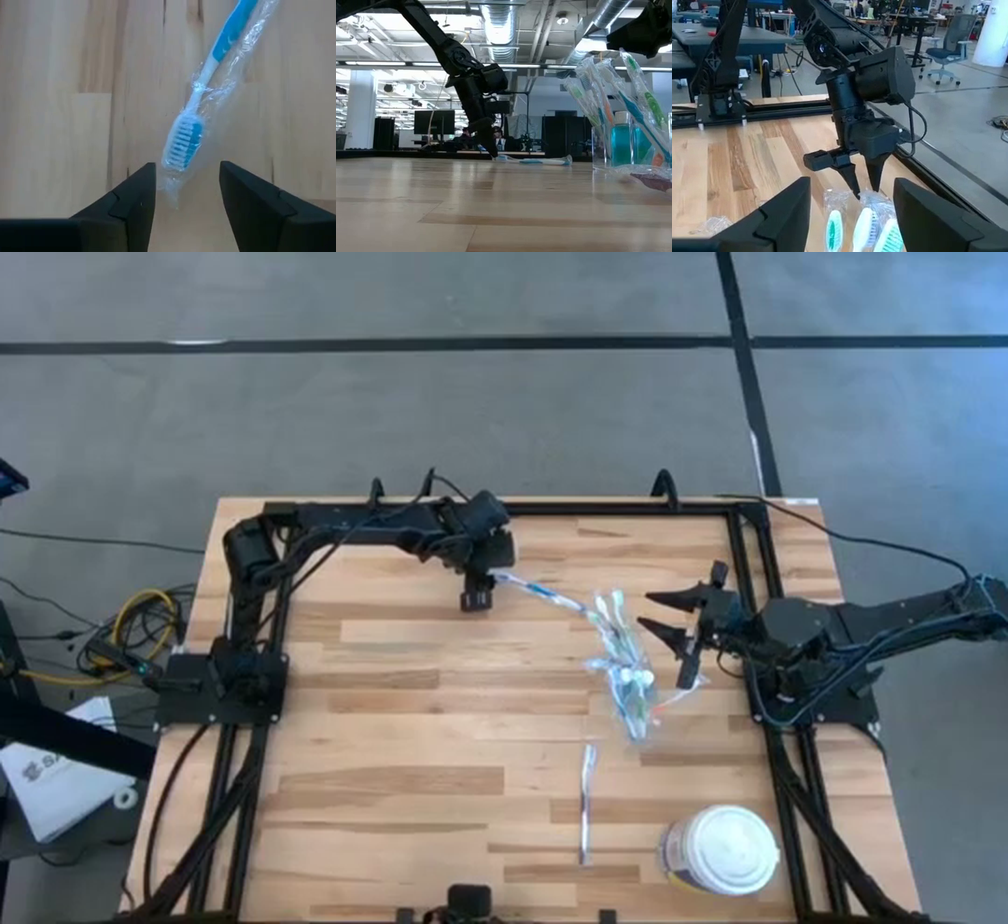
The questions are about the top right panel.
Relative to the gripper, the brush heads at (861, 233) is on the right.
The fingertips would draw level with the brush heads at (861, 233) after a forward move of 2.6 inches.
